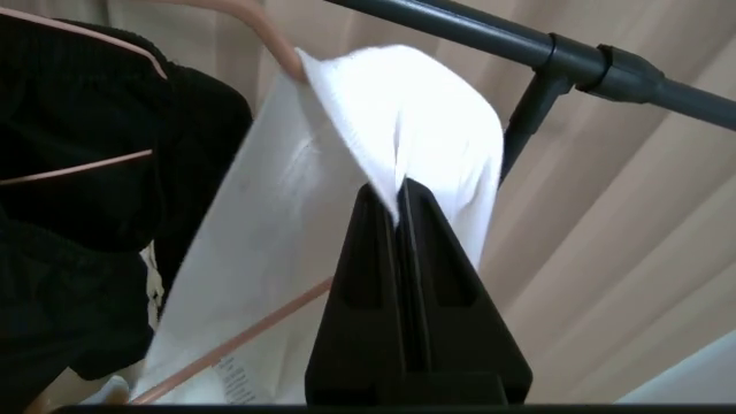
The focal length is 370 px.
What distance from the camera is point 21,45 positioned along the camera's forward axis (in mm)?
265

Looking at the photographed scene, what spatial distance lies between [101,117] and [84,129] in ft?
0.061

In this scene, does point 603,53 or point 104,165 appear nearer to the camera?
point 603,53

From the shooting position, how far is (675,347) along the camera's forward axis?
75.0cm

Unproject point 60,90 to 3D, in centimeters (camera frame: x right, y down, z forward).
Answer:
(-25.0, -9.8, 29.9)

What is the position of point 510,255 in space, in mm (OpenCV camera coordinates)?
(267, 86, 683)

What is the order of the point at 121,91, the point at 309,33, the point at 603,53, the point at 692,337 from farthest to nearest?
the point at 692,337
the point at 309,33
the point at 121,91
the point at 603,53

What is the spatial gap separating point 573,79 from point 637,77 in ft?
0.137

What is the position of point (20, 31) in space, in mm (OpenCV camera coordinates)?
(-244, -126, 259)

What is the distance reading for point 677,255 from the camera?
2.070ft

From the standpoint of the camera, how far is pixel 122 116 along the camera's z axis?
349 millimetres

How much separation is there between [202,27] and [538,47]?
1.347ft

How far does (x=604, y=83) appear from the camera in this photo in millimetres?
248

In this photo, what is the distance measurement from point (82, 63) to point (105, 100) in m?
0.035

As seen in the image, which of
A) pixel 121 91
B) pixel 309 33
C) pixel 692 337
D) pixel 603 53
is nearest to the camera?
pixel 603 53

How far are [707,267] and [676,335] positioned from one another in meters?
0.184

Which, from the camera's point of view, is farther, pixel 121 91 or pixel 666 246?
pixel 666 246

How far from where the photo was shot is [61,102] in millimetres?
302

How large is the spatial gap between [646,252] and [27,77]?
834mm

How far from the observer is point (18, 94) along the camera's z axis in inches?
10.91

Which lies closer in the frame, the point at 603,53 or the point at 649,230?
the point at 603,53

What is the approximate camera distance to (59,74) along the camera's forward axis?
0.294 meters

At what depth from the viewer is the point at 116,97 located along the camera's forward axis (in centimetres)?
33.8
